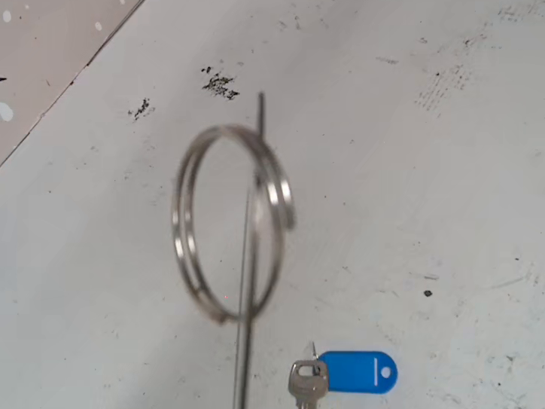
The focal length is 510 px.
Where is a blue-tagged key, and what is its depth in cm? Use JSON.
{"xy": [362, 371], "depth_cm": 29.8}
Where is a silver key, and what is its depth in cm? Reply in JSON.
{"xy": [306, 374], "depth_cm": 31.0}
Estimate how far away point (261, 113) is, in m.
0.46
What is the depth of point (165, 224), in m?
0.43
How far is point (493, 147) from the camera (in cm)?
34.7
